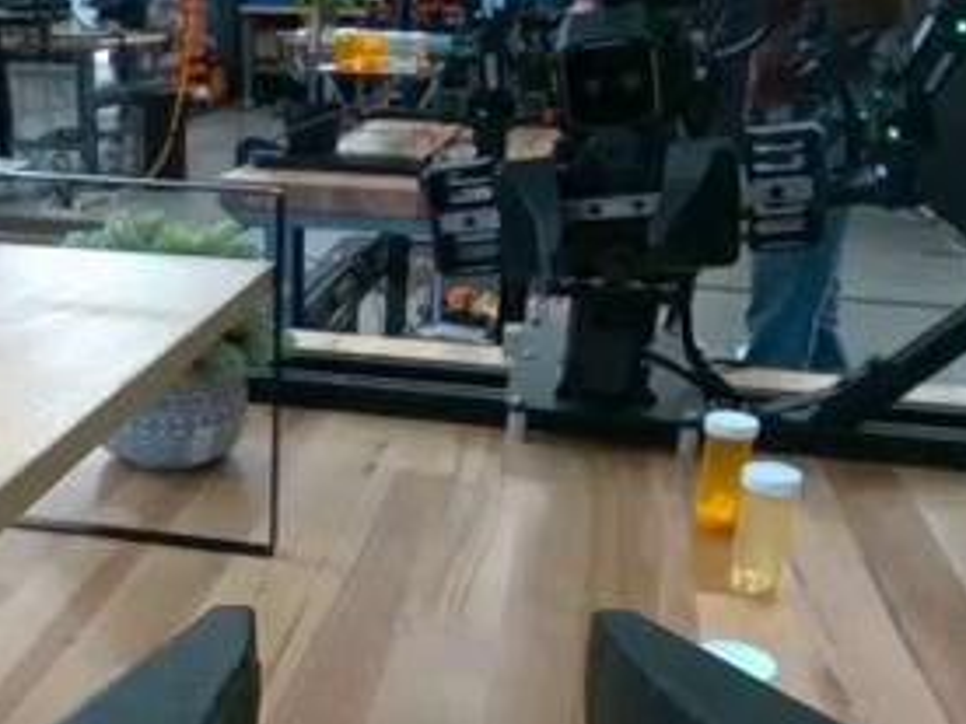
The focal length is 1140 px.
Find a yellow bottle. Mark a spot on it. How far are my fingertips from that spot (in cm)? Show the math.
Where the fingertips would meet: pixel (445, 665), depth ~ 11.0 cm
Yellow bottle: pixel (733, 424), depth ~ 59.0 cm
Ahead = object depth - fingertip depth = 59.0 - 11.0 = 48.0 cm
Right of the fingertips ~ 19.5 cm
Down from the fingertips ~ -4.1 cm
Distance = sqrt(ahead**2 + right**2 + down**2) = sqrt(48.0**2 + 19.5**2 + (-4.1)**2) = 52.0 cm
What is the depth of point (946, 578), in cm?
56.2
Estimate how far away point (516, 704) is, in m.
0.454
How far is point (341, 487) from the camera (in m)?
0.655
